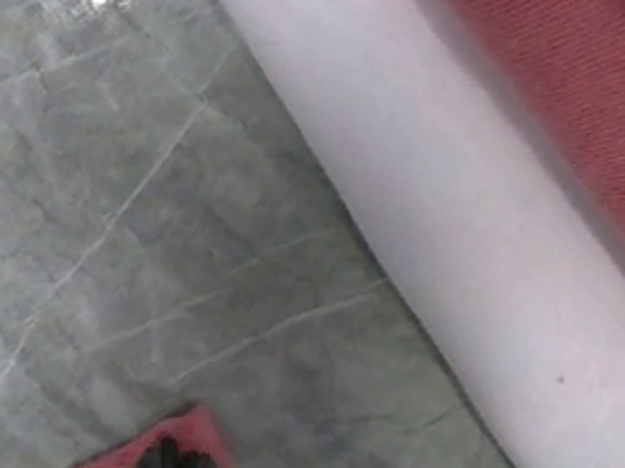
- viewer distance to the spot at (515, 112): 12.0 centimeters
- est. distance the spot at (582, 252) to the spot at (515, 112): 2.1 centimeters
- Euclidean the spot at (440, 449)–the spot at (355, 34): 7.3 centimeters
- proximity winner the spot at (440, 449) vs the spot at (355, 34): The spot at (355, 34)
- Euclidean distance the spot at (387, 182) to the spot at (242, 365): 4.1 centimeters
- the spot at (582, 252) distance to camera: 12.7 centimeters
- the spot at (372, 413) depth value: 15.3 centimeters
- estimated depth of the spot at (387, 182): 12.5 centimeters
